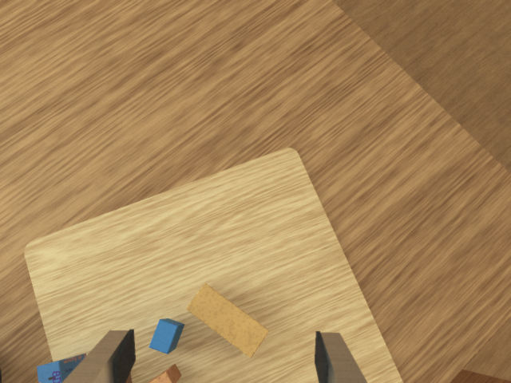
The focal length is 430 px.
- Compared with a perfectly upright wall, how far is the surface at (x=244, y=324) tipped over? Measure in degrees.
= 90
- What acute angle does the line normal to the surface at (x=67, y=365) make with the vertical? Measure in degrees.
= 90
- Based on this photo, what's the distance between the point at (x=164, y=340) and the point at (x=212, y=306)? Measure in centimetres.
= 5.7
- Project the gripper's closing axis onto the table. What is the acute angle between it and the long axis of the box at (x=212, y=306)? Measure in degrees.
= 35
